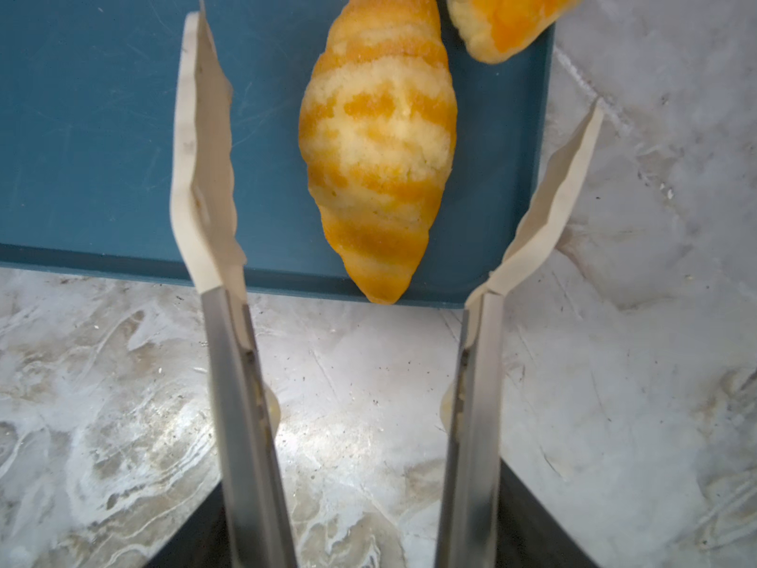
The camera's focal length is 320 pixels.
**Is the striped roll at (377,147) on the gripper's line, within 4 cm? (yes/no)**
no

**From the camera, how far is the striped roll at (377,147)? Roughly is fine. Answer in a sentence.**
The depth is 12 cm.

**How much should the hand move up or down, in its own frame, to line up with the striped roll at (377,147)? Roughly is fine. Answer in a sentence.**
Go 8 cm up.

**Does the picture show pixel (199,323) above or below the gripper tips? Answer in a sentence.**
In the picture, pixel (199,323) is above the gripper tips.

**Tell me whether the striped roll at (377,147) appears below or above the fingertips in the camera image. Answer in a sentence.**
In the camera image, the striped roll at (377,147) is above the fingertips.

